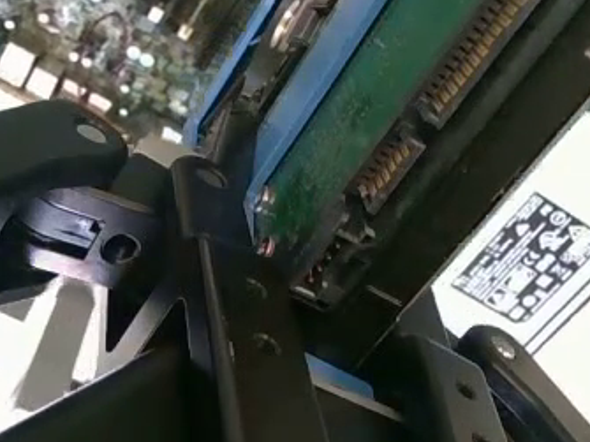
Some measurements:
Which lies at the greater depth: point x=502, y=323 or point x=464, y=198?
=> Point x=502, y=323.
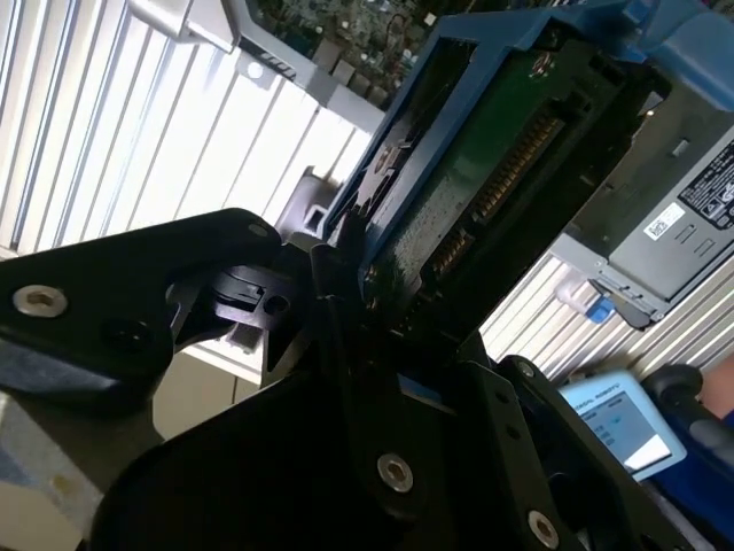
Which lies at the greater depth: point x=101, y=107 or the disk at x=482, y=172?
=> Point x=101, y=107.
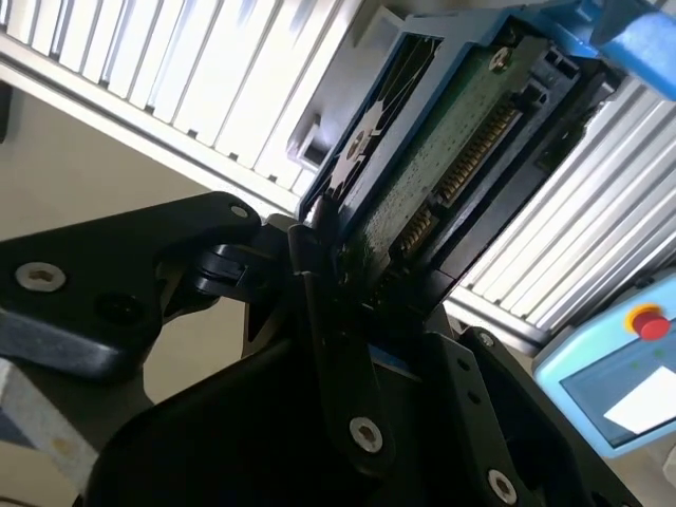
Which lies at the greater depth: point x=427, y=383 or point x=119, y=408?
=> Point x=427, y=383.
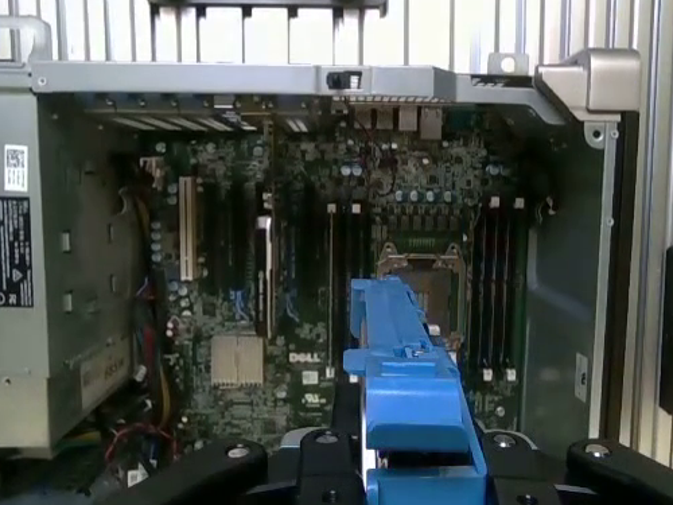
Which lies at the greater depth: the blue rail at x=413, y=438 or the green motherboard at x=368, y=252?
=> The green motherboard.
